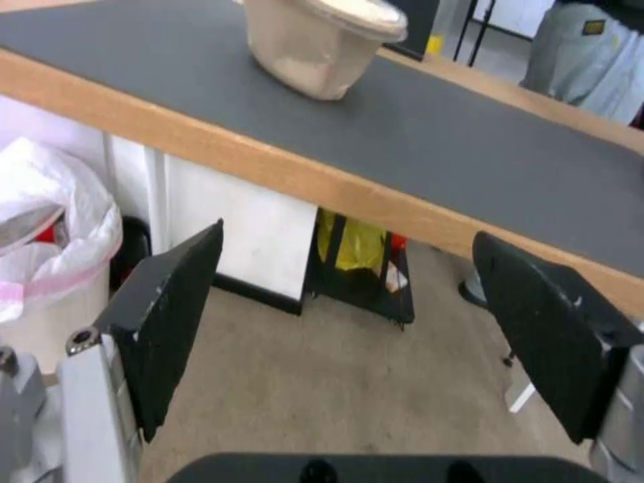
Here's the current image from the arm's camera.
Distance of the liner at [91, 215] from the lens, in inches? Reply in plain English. The camera sees the liner at [91, 215] at a depth of 31.9 in.
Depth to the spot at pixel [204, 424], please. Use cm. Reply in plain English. The spot at pixel [204, 424] sits 91.3 cm from the camera.
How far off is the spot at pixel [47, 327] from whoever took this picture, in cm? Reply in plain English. The spot at pixel [47, 327] is at a depth of 75.2 cm.
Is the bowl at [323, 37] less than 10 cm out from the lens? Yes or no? no
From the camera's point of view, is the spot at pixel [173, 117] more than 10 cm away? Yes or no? yes
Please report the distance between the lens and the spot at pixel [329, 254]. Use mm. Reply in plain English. The z-distance from the camera to the spot at pixel [329, 254] is 1277 mm.
